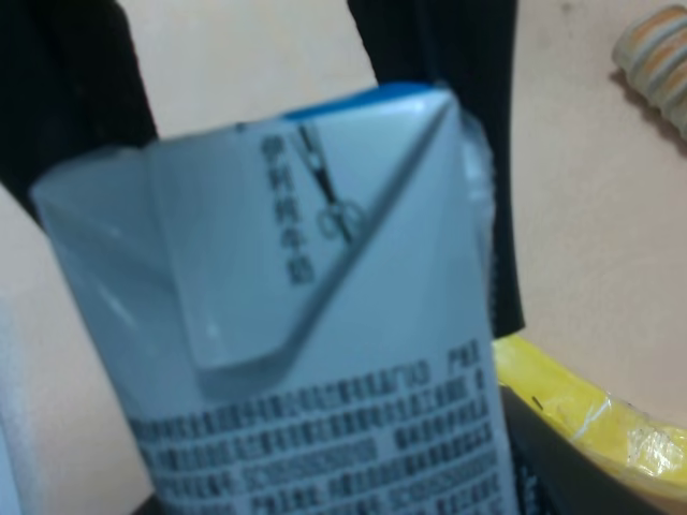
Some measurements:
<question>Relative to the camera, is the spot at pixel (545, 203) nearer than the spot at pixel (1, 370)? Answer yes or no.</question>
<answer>no</answer>
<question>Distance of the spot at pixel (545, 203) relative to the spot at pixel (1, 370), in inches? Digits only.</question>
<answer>10.2</answer>
